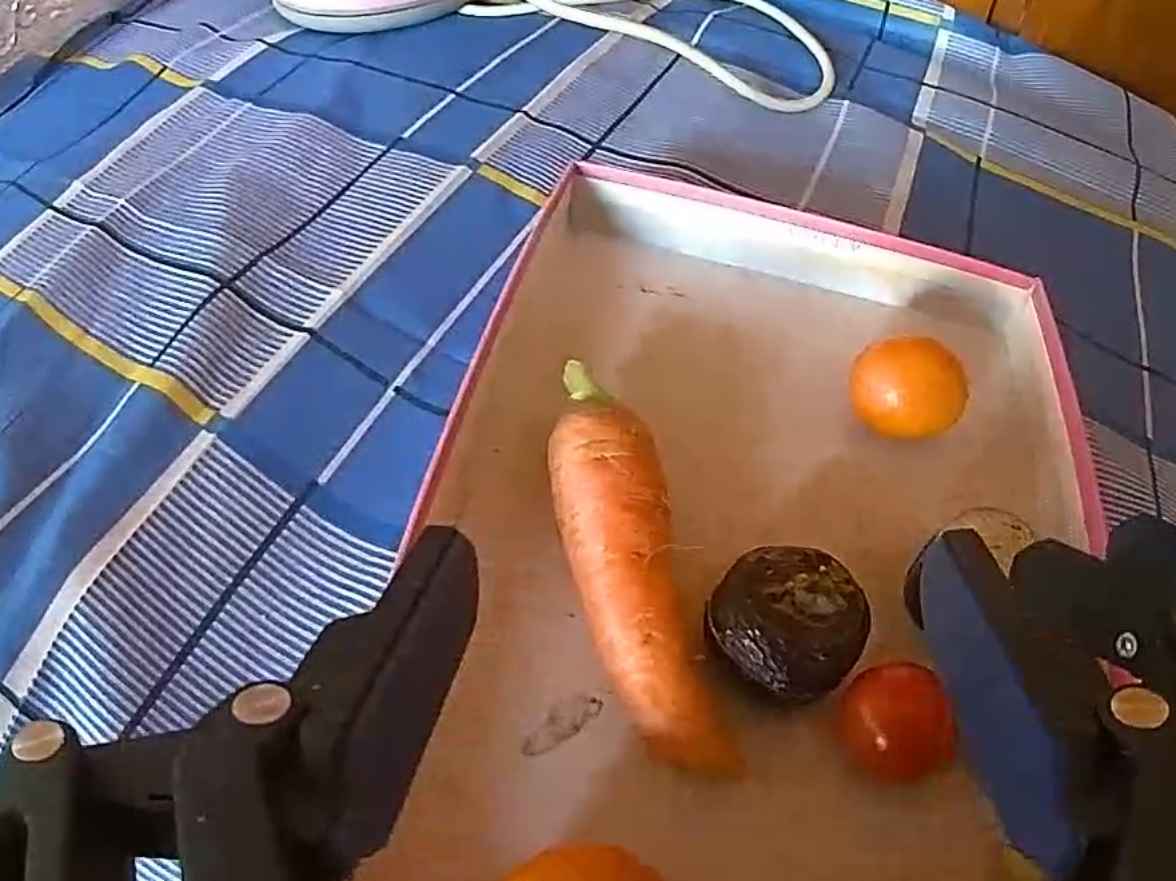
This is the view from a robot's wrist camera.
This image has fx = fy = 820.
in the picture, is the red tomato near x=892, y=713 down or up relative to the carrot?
down

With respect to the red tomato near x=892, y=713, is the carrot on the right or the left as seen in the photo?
left

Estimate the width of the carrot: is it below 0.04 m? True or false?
True

